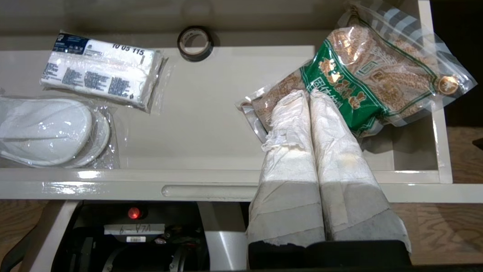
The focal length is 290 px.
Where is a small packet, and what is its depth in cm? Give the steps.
Position in the image: (108, 70)
Endpoints: (50, 56), (156, 82)
Size in pixels = sqrt((156 - 50)**2 + (82 - 56)**2) = 109 px
Actual size ~ 19.3 cm
Depth = focal length * actual size / size in pixels = 290 * 19.3 / 109 = 51.3 cm
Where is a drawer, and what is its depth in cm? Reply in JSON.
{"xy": [269, 7], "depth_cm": 46.4}
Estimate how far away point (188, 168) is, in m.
0.49
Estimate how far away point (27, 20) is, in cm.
50.1
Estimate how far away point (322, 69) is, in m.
0.43
